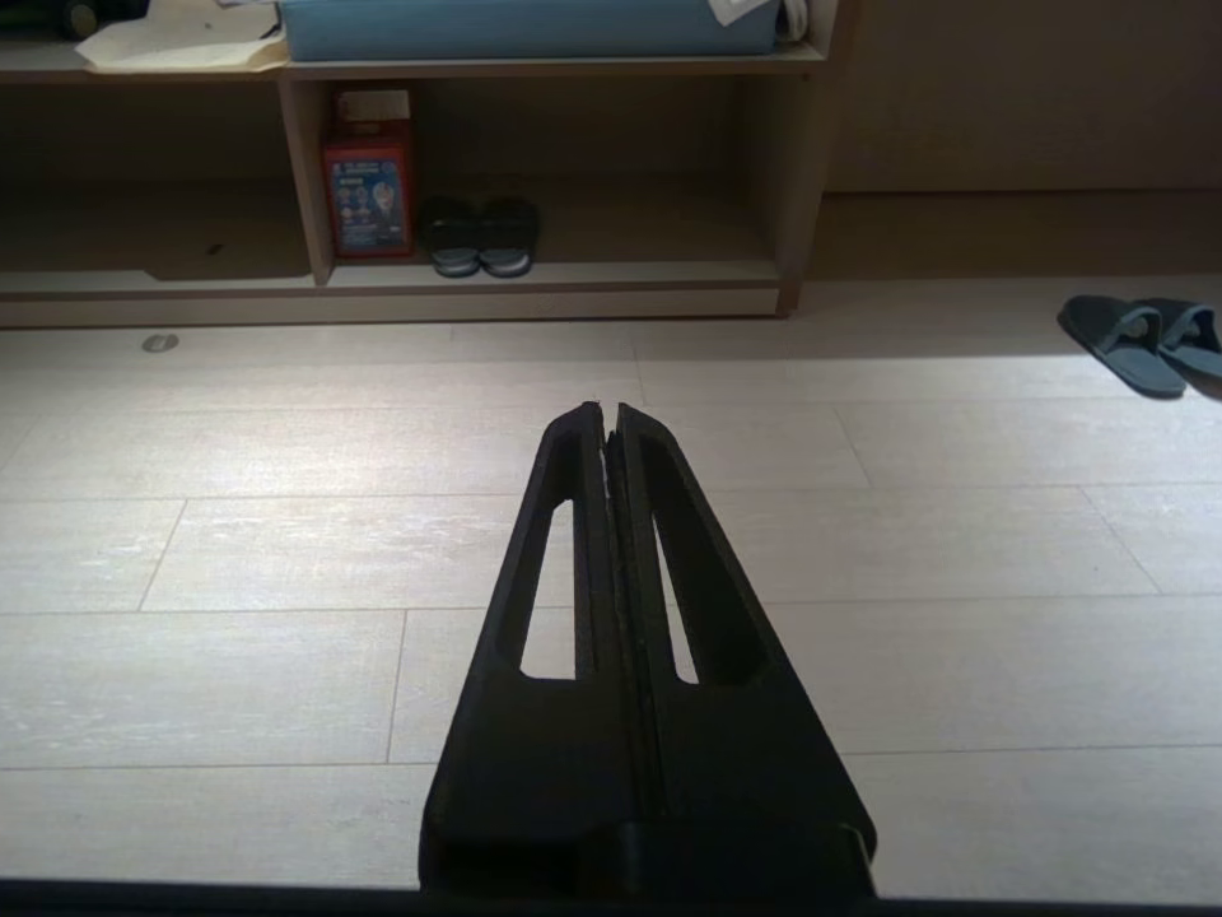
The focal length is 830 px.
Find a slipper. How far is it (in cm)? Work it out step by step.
Pixel: (1116, 326)
Edges: (1081, 295), (1186, 385)
Apparent size = sqrt((1186 - 1081)^2 + (385 - 295)^2) = 138 px
True size ≈ 22.8 cm
Distance from the camera = focal length * true size / apparent size = 830 * 22.8 / 138 = 137.1 cm
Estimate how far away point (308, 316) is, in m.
1.439
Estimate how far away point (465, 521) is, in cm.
107.8
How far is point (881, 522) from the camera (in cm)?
107.3
